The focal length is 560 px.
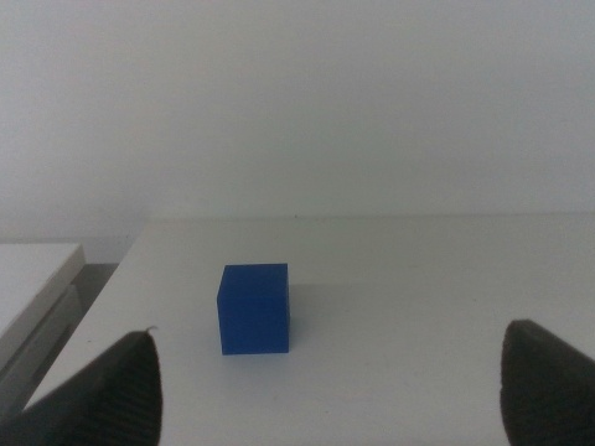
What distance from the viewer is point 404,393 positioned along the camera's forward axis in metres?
0.385

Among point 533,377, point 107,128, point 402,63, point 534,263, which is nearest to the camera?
point 533,377

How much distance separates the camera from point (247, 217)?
65.0 centimetres

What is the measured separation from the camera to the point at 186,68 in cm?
58.1

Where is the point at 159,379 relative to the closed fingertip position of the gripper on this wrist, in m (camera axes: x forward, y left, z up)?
(0.001, 0.036, -0.002)

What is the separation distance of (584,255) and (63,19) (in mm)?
563

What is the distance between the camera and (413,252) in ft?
1.854

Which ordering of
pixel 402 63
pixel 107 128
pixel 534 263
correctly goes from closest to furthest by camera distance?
1. pixel 534 263
2. pixel 402 63
3. pixel 107 128

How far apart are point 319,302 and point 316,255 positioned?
0.276ft

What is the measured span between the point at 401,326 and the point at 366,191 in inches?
8.46

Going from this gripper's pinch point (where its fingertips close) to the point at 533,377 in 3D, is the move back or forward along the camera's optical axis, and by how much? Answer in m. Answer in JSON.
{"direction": "back", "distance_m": 0.017}

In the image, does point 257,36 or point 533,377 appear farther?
point 257,36

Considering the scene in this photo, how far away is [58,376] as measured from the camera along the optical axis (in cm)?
41.5

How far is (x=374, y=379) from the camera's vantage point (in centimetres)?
39.9

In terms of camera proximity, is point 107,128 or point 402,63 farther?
point 107,128

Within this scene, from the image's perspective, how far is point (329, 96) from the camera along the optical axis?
587 millimetres

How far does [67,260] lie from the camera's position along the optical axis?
57.3 cm

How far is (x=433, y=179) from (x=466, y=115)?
0.077 meters

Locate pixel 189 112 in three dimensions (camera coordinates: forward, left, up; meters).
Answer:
(0.601, 0.115, 0.118)

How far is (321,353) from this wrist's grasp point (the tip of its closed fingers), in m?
0.316

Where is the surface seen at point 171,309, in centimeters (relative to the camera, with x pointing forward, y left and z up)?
(49.0, 10.9, -7.5)

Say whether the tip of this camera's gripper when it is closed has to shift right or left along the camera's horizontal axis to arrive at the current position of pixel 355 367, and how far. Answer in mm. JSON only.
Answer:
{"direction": "right", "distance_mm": 35}

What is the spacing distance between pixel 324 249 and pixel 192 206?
170mm

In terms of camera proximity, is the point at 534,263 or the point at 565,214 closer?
the point at 534,263

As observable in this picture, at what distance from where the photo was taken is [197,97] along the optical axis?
593 mm

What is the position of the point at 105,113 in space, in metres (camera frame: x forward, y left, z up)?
(0.604, 0.203, 0.117)

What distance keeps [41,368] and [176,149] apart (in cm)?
25.7
